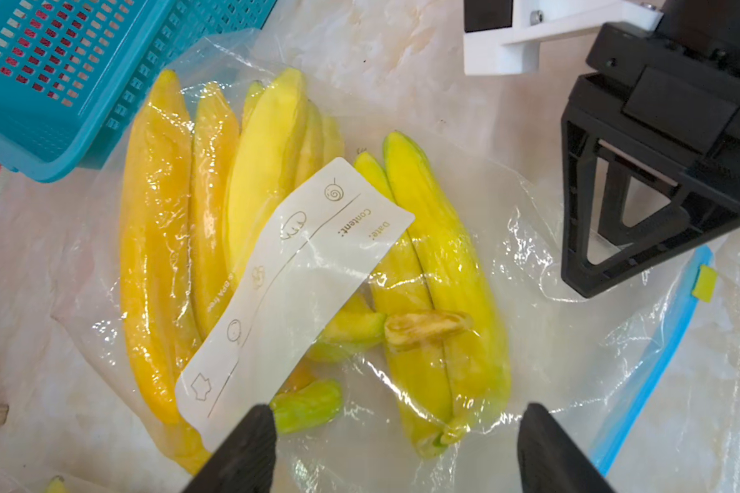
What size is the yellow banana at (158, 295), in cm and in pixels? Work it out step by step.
Real size: about 16.8 cm
Opposite edges: (151, 89), (163, 421)
Size in the image = sqrt((163 - 151)^2 + (421 - 89)^2) = 332 px
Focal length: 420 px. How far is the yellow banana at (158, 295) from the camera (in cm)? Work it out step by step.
Distance = focal length * real size / size in the image = 420 * 16.8 / 332 = 21.3 cm
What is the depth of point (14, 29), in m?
0.415
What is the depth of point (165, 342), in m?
0.203
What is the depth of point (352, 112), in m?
0.337
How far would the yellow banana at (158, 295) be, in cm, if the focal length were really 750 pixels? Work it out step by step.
Distance = focal length * real size / size in the image = 750 * 16.8 / 332 = 38.0 cm
